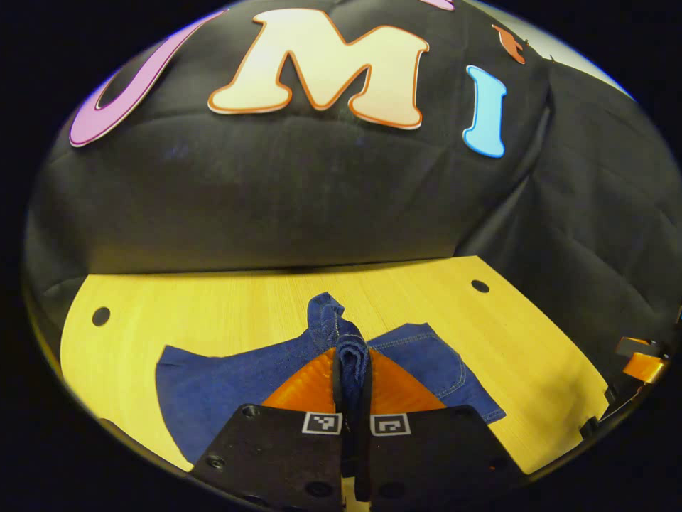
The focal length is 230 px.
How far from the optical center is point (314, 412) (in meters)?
0.072

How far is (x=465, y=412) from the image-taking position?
58 mm

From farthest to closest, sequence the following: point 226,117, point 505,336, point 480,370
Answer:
point 505,336, point 480,370, point 226,117

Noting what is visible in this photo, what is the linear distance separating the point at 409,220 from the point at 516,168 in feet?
1.295

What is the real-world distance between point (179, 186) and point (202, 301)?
0.227 m

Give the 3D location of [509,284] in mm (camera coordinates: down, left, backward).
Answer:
(88, -456, -493)

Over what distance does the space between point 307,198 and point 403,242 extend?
245 millimetres

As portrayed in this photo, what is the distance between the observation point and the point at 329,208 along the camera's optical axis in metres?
0.387

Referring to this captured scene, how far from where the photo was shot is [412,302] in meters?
0.415

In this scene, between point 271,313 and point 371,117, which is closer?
point 371,117

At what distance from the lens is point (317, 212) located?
0.385m

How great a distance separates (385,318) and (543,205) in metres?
0.646

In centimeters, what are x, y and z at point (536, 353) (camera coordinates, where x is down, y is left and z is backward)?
(21.9, -38.2, -28.3)

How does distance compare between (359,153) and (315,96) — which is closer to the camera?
(315,96)

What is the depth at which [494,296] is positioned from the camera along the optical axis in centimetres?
44.5

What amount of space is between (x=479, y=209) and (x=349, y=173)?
38.0cm

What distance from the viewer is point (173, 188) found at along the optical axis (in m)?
0.265

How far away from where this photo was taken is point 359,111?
0.942 ft

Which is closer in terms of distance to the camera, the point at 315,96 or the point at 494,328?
the point at 315,96

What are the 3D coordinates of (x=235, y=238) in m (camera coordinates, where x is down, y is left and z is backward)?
(-0.034, 0.183, -0.362)

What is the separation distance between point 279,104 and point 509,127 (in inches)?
20.93

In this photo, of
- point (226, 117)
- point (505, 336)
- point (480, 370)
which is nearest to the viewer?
point (226, 117)

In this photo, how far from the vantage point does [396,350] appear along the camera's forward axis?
28.3 cm
